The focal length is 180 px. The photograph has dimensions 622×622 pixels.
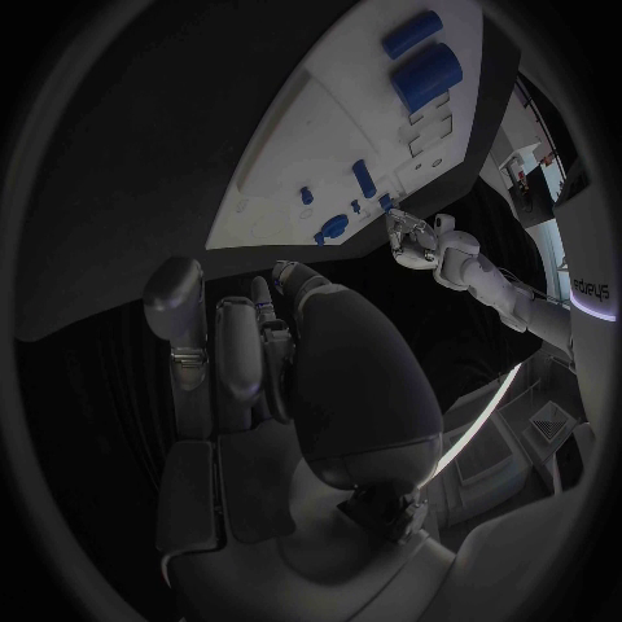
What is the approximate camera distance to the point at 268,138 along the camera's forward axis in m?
0.107

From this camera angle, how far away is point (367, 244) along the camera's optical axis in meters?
0.660

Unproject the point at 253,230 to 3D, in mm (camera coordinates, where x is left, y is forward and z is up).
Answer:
(77, 241, 96)

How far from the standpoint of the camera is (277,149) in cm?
12.0

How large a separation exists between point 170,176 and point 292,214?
0.177 meters

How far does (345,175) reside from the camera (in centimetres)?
19.0

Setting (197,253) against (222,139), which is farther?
(197,253)

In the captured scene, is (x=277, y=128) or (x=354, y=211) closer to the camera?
(x=277, y=128)

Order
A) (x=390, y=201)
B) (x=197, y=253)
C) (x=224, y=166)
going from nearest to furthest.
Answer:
(x=224, y=166)
(x=197, y=253)
(x=390, y=201)

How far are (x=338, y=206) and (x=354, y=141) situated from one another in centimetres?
14.9

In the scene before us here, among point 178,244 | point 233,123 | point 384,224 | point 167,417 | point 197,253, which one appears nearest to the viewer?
point 233,123

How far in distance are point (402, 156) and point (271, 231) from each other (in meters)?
0.229

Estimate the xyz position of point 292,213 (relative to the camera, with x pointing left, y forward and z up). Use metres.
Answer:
(0.020, 0.249, 0.119)

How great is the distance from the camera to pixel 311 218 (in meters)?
0.292

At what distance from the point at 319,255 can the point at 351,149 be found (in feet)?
1.274

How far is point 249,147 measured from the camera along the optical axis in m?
0.121

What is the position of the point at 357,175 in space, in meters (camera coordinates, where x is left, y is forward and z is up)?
(-0.061, 0.179, 0.129)

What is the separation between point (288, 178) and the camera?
158mm

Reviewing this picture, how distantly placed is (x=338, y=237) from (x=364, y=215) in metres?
0.104

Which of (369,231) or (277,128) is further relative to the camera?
(369,231)

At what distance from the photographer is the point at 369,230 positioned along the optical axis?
1.657ft

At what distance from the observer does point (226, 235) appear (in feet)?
0.713

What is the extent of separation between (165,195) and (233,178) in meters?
0.069
